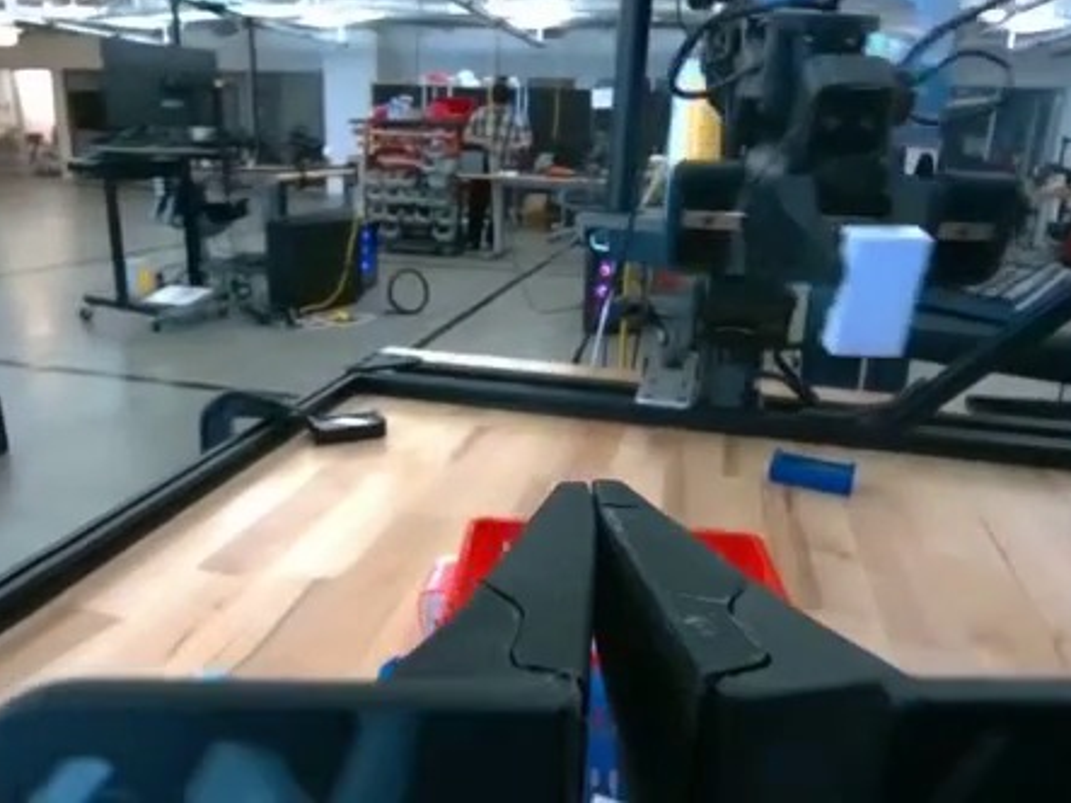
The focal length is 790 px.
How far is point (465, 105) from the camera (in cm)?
513.6
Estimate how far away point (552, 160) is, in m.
5.330
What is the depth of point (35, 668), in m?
0.373
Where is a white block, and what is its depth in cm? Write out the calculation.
Position in the image: (886, 250)
Edge pixels: (864, 355), (890, 225)
Apparent size = √((890 − 864)² + (355 − 225)²) = 133 px
Physical size ≈ 6.3 cm
Distance = focal length × physical size / apparent size = 790 × 6.3 / 133 = 37.4 cm
